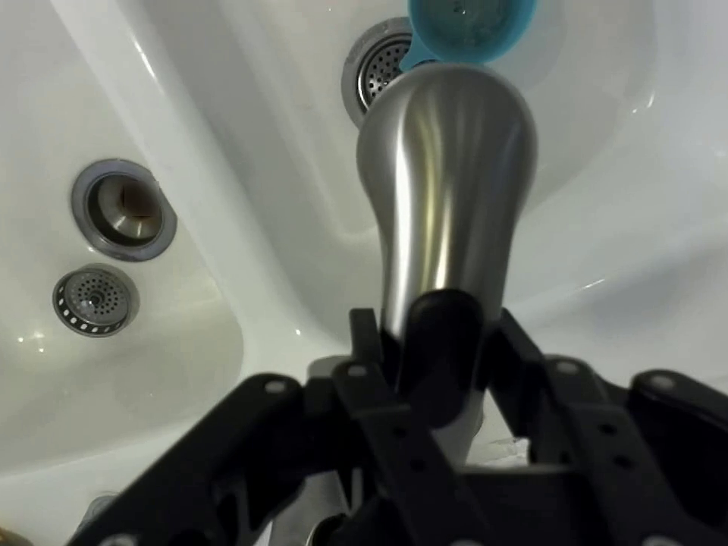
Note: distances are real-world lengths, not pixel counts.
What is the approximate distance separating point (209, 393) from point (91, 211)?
254mm

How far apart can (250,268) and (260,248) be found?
17 mm

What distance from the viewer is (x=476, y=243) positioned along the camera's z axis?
14.7 centimetres

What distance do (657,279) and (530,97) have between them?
224 millimetres

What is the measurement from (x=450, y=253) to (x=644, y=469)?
70mm

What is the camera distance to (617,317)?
39.1 cm

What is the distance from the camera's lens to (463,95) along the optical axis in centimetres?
14.2

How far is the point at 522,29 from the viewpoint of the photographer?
447 mm

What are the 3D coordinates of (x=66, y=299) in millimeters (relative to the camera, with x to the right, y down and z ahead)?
(-328, 30, 593)

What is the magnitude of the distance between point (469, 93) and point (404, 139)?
1.9 centimetres

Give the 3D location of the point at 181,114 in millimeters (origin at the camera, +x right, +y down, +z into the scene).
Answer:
(-123, -107, 367)

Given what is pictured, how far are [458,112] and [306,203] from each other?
40.4 centimetres

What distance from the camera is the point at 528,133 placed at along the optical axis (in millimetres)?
147

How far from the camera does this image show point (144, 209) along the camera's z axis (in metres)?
0.576

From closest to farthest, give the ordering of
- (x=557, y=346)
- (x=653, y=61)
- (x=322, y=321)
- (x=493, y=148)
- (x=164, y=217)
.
(x=493, y=148), (x=557, y=346), (x=322, y=321), (x=653, y=61), (x=164, y=217)

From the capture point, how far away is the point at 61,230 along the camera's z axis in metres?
0.581

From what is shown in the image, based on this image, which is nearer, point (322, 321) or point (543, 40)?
point (322, 321)

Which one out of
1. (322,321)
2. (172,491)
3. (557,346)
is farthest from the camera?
(322,321)

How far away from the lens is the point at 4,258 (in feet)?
1.943

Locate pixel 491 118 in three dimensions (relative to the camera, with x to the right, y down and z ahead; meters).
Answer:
(0.032, -0.039, 0.143)

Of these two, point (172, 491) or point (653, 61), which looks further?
point (653, 61)

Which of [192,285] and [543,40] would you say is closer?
[543,40]

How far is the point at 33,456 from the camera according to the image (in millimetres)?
466
